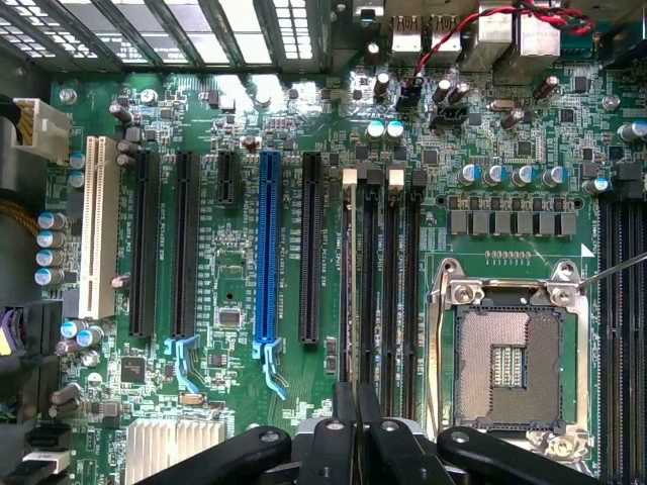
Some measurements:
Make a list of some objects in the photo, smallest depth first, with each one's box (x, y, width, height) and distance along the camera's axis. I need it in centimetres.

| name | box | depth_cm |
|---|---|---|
| cylindrical capacitor | [533, 76, 26, 24] | 18.3 |
| white PCI slot | [78, 136, 42, 183] | 18.4 |
| cylindrical capacitor | [582, 177, 29, 19] | 18.5 |
| cylindrical capacitor | [447, 83, 22, 21] | 18.5 |
| cylindrical capacitor | [542, 167, 24, 21] | 18.5 |
| cylindrical capacitor | [511, 166, 22, 21] | 18.6 |
| cylindrical capacitor | [432, 79, 19, 24] | 18.6 |
| cylindrical capacitor | [500, 108, 25, 21] | 18.7 |
| cylindrical capacitor | [457, 164, 22, 22] | 18.8 |
| cylindrical capacitor | [385, 121, 19, 22] | 18.8 |
| cylindrical capacitor | [617, 120, 30, 22] | 18.8 |
| cylindrical capacitor | [366, 120, 19, 21] | 18.9 |
| black expansion slot | [298, 153, 24, 192] | 18.9 |
| cylindrical capacitor | [374, 72, 16, 25] | 18.9 |
| cylindrical capacitor | [109, 103, 23, 21] | 18.9 |
| black RAM slot | [170, 152, 29, 186] | 18.9 |
| black RAM slot | [129, 151, 31, 186] | 19.0 |
| cylindrical capacitor | [76, 325, 28, 23] | 19.0 |
| cylindrical capacitor | [35, 250, 30, 18] | 19.0 |
| cylindrical capacitor | [50, 383, 31, 23] | 19.2 |

